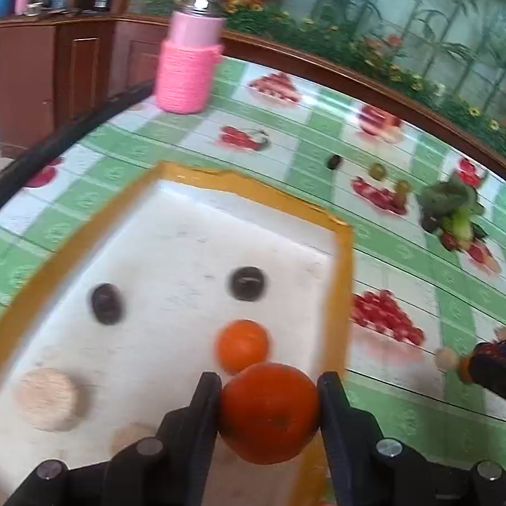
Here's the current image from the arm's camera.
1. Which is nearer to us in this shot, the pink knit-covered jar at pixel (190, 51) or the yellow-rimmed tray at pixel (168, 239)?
the yellow-rimmed tray
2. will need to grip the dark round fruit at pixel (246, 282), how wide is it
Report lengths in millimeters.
approximately 26 mm
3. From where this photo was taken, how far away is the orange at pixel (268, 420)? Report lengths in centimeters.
approximately 9.5 cm
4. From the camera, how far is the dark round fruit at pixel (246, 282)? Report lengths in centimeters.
approximately 24.3 cm
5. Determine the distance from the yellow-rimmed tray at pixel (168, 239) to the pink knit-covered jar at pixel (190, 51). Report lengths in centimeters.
approximately 26.3 cm
